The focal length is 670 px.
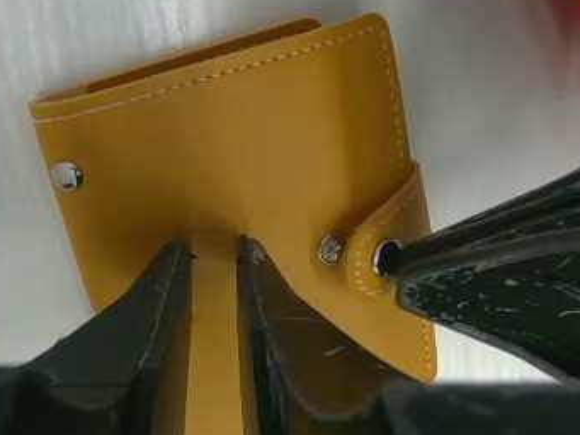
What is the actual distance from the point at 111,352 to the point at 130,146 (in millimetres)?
62

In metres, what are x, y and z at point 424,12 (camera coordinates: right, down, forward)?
(0.034, -0.053, 0.173)

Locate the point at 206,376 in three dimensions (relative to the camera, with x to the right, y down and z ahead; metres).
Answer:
(-0.020, 0.038, 0.161)

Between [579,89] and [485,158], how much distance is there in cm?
3.8

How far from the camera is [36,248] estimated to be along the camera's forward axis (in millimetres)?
145

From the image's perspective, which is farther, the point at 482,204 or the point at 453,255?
the point at 482,204

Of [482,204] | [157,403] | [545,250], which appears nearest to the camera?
[157,403]

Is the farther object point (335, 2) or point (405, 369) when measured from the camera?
point (405, 369)

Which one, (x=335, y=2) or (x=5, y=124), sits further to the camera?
(x=335, y=2)

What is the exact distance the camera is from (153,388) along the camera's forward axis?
0.071 meters

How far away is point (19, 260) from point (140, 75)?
50mm

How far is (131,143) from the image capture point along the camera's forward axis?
135 mm

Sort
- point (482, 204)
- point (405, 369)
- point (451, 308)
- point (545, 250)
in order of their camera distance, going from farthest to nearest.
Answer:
point (482, 204)
point (405, 369)
point (451, 308)
point (545, 250)

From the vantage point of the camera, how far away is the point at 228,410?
0.164 m

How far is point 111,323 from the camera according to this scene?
0.307ft

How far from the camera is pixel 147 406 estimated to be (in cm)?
6.6

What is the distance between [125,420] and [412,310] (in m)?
0.113

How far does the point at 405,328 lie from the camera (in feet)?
0.583

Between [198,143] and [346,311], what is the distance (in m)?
0.058

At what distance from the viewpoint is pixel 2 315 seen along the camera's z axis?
0.479 ft

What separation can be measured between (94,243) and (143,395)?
80 millimetres

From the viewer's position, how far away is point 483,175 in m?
0.200

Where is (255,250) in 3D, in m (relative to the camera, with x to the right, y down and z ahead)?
(-0.007, 0.007, 0.136)
